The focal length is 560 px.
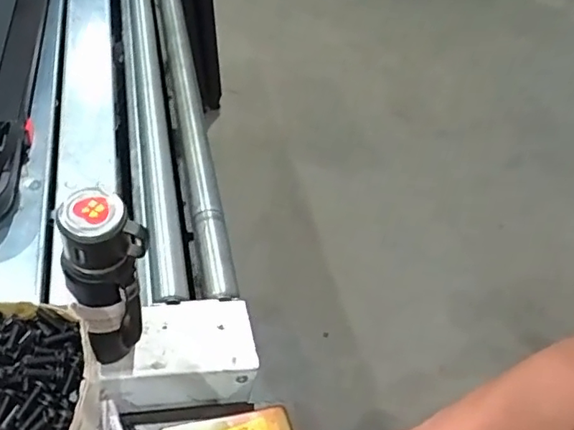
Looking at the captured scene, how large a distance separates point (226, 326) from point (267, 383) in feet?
2.845

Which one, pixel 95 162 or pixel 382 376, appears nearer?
pixel 95 162

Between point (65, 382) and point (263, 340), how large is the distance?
1.157 meters

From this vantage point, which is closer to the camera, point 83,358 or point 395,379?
point 83,358

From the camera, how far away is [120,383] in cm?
64.6

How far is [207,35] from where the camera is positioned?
76.60 inches

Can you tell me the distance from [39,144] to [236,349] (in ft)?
1.561

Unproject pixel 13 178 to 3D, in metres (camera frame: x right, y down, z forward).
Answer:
(-0.395, -0.053, 0.749)

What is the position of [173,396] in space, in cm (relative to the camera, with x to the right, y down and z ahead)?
(-14.9, 23.6, 69.9)

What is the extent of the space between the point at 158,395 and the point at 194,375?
0.061 meters

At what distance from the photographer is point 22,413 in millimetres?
403

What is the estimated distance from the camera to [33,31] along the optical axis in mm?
1000

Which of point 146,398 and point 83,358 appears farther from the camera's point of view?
point 146,398

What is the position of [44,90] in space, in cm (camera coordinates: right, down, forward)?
(-43.9, -22.5, 94.9)

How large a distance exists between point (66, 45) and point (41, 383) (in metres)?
0.856

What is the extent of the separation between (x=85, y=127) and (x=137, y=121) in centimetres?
10.6

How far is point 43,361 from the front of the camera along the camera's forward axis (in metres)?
0.431

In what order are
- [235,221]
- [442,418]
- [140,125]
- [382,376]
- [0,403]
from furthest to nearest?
1. [235,221]
2. [382,376]
3. [140,125]
4. [442,418]
5. [0,403]

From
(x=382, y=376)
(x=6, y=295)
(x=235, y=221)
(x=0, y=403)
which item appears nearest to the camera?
(x=0, y=403)

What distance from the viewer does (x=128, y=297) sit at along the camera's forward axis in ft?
1.776

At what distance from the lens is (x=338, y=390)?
155.7 centimetres

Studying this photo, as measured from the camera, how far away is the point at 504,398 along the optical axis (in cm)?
47.4

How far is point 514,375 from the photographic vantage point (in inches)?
18.87
